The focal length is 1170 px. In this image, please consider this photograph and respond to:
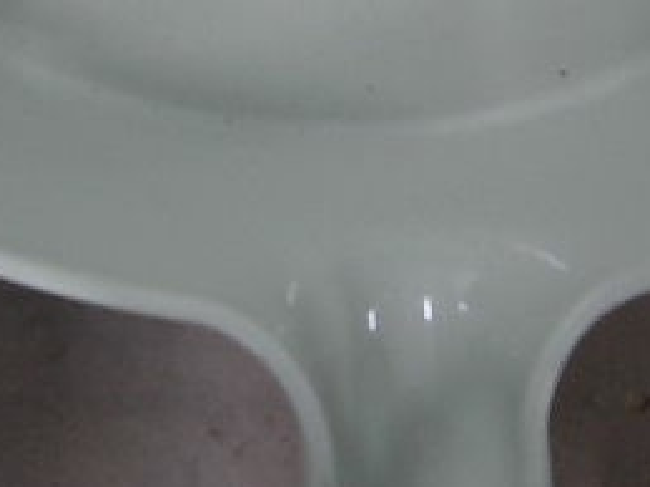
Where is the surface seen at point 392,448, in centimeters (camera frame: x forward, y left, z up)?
(15.1, -0.9, -2.6)

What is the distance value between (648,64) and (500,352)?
6.8cm

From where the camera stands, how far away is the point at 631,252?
0.155 metres

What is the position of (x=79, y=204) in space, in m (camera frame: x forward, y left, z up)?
(0.164, 0.034, 0.005)

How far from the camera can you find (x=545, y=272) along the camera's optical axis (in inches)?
6.18

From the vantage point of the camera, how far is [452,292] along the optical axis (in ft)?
0.519

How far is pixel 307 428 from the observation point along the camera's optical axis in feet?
0.487

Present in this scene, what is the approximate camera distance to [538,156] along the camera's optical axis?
0.183 metres

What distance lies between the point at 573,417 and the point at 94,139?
3.89 inches

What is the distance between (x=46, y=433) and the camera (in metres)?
0.213

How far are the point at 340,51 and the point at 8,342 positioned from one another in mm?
78

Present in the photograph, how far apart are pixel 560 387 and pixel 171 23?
0.094 m

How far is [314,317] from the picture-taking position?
6.14 inches

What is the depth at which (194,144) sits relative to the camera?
0.614 ft

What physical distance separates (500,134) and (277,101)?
0.124ft

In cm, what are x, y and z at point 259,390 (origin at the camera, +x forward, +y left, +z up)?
(21.2, 1.2, -2.6)

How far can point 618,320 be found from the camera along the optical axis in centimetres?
20.9
